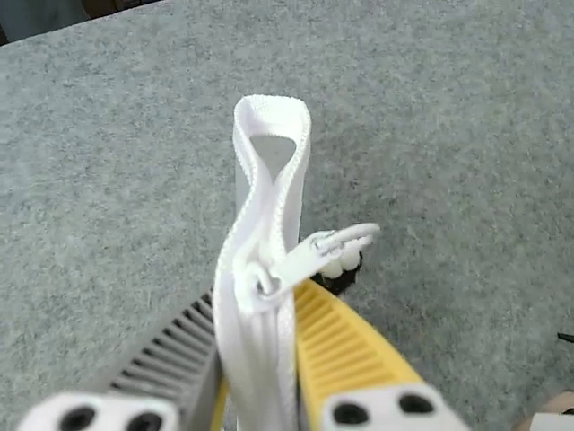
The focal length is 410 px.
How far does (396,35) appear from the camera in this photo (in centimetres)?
41.8

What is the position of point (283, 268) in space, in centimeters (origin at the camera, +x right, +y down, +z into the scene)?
(0.2, 1.5, 10.4)

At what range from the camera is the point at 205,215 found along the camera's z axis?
34.2 centimetres

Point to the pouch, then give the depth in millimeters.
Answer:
(269,193), 122 millimeters

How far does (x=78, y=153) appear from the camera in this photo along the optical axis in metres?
0.359

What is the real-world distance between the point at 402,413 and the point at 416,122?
13.71 inches

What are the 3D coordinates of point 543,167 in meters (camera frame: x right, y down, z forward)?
(0.240, -0.040, 0.370)

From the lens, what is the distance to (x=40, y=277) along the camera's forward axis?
320 millimetres

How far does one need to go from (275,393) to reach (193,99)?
330 millimetres

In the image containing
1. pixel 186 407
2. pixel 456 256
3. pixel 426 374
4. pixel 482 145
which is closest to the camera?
pixel 186 407

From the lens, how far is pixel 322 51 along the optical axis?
40.7 centimetres

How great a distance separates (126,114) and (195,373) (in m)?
0.337

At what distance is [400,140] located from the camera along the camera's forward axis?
0.374m

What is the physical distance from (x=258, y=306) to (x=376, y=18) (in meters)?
0.409

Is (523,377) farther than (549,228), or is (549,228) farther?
(549,228)

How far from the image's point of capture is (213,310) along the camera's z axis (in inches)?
4.02

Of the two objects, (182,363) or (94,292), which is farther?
(94,292)

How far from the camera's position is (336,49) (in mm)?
409
